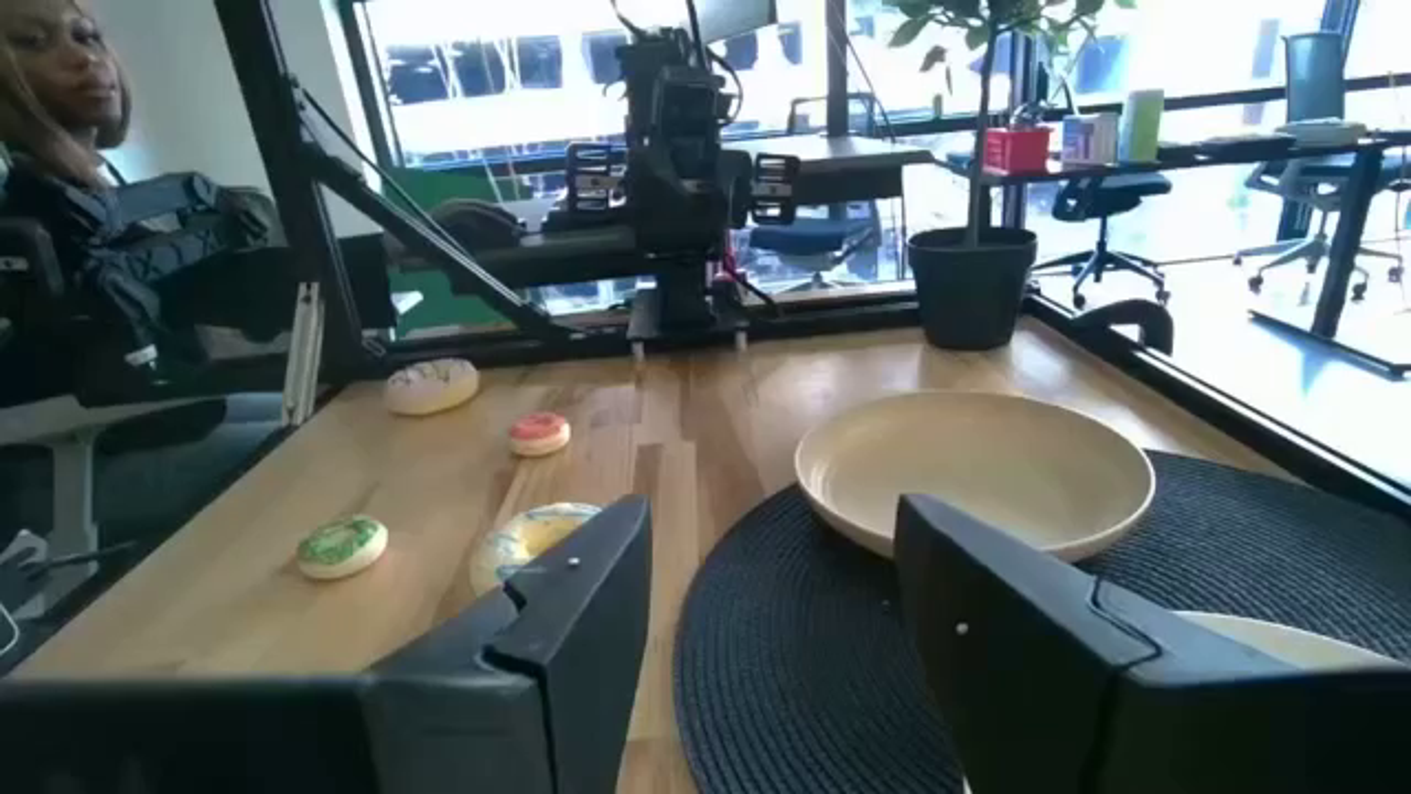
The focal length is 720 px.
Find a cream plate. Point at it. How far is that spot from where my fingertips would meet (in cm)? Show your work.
Where the fingertips would meet: at (789, 519), depth ≈ 10.9 cm
Cream plate: at (1002, 453), depth ≈ 46.2 cm
Ahead = object depth − fingertip depth = 46.2 − 10.9 = 35.3 cm
Right of the fingertips ≈ 17.2 cm
Down from the fingertips ≈ 1.7 cm
Distance = √(ahead² + right² + down²) = √(35.3² + 17.2² + 1.7²) = 39.3 cm
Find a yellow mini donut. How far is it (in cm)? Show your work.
Location: (428, 387)
Opposite edges: (384, 396), (477, 378)
Size in the image = √((477 − 384)² + (396 − 378)²) = 95 px
True size ≈ 8.5 cm
Depth = focal length × true size ÷ size in the image = 720 × 8.5 ÷ 95 = 64.4 cm
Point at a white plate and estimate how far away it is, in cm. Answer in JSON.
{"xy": [1330, 651], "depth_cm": 27.6}
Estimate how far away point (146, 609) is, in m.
0.410
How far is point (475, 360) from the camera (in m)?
0.763
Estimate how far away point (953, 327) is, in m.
0.683
